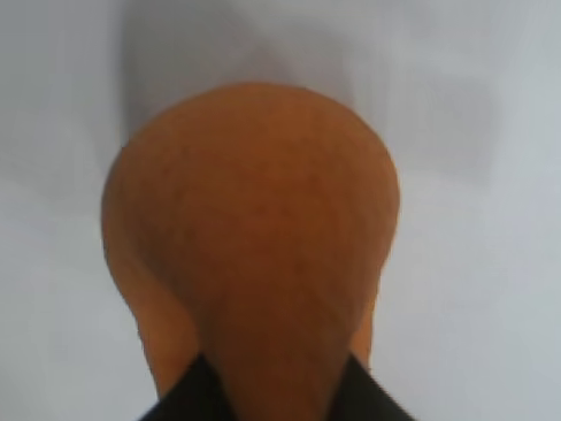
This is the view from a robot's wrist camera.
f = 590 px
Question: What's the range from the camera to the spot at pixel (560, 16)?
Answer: Approx. 4.1 in

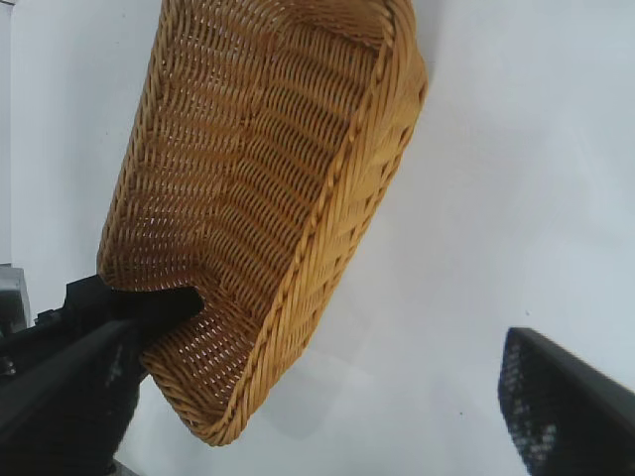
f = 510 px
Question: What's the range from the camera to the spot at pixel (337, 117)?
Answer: Approx. 13.5 in

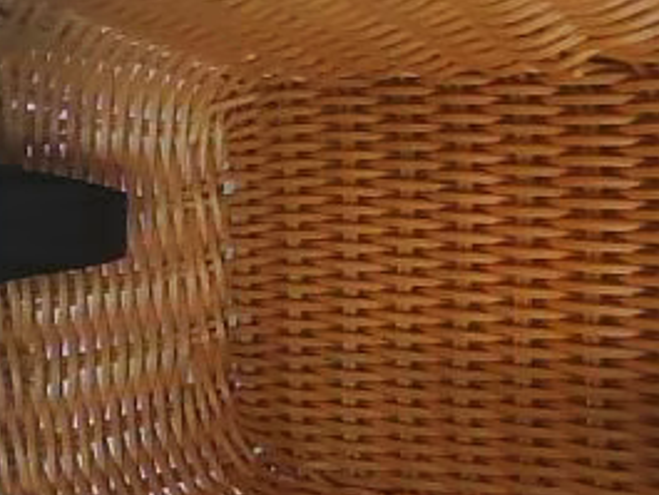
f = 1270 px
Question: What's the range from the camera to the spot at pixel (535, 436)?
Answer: Approx. 13.3 in

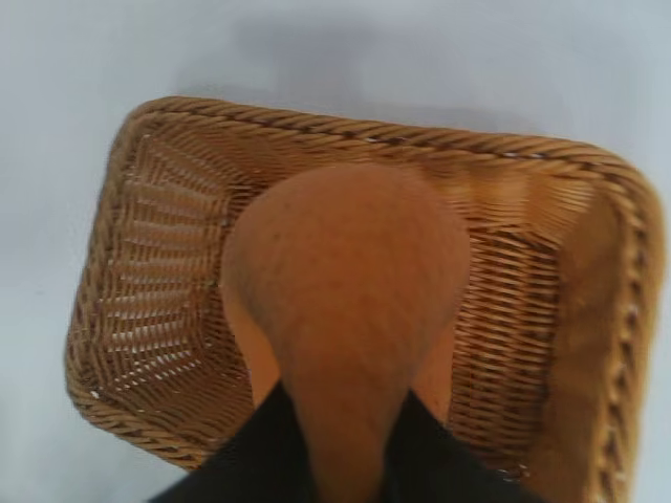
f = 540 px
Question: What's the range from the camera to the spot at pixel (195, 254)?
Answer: Approx. 14.2 in

